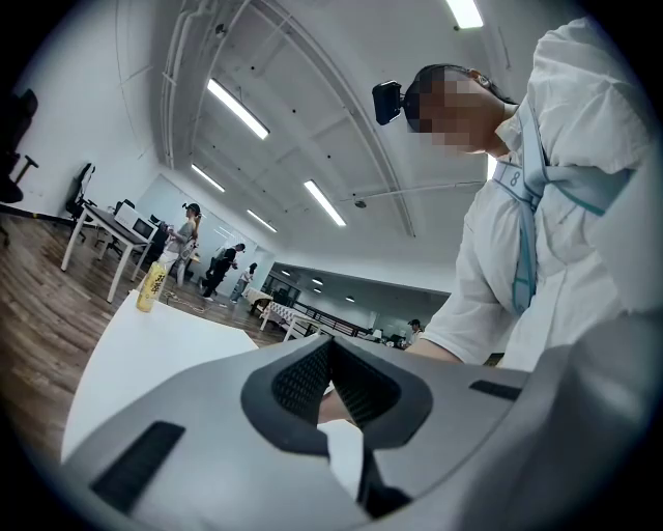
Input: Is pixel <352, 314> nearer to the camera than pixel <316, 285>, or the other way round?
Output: Going with pixel <352, 314>.
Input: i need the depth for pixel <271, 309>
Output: I'd estimate 335 cm.
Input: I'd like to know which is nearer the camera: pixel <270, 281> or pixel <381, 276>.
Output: Pixel <381, 276> is nearer.
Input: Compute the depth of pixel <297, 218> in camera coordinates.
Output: Roughly 519 cm from the viewpoint.
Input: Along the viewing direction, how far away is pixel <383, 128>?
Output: The camera is 167 cm from pixel <383, 128>.
